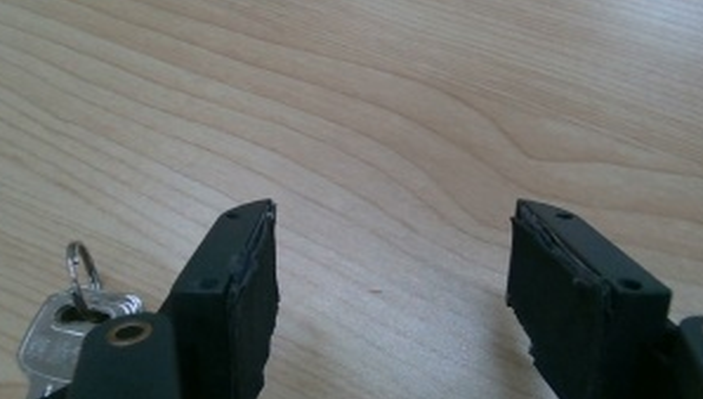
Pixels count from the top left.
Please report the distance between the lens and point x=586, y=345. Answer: 7.2 cm
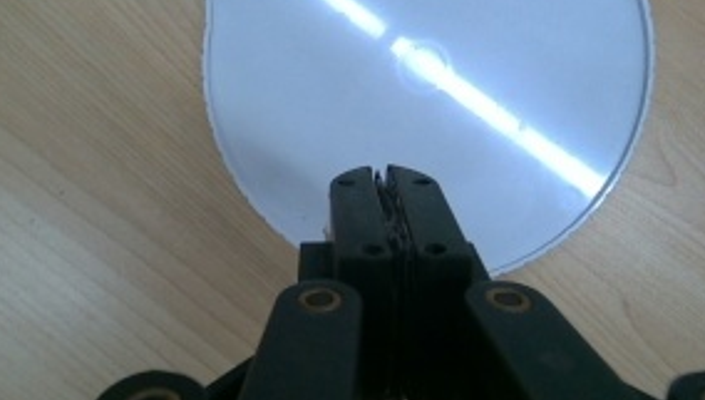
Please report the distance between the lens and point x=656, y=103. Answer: 21.6 cm
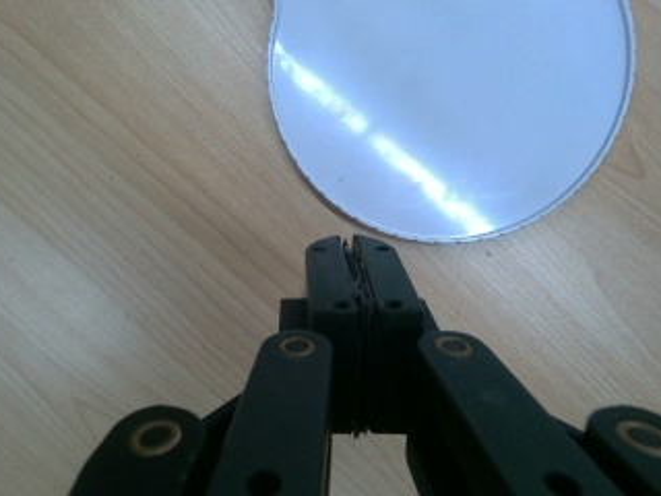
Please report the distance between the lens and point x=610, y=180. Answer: 22.7 cm
